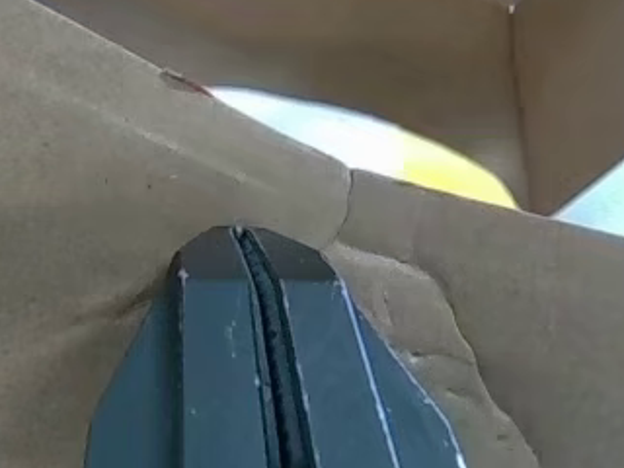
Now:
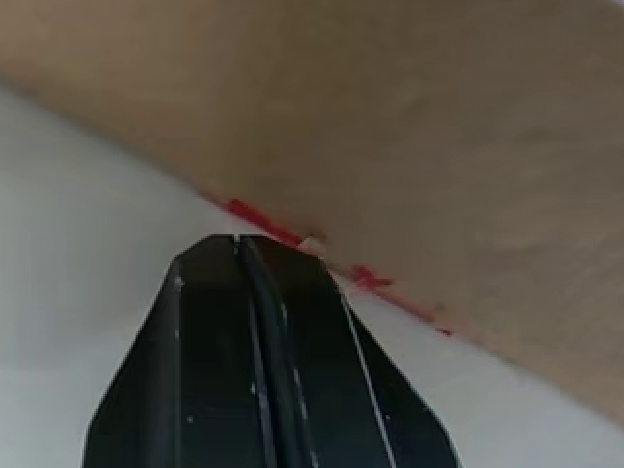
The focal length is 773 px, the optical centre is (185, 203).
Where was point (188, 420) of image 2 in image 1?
on the gripper
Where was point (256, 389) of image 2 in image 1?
on the gripper
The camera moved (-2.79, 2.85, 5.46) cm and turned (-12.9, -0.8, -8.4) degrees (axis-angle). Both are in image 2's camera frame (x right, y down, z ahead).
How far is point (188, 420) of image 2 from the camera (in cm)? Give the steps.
Same point in image 1: it moves with the camera, so can't triangulate
Estimated depth ≈ 6.1 cm
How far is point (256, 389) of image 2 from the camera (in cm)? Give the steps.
Same point in image 1: it moves with the camera, so can't triangulate
Estimated depth ≈ 6.4 cm
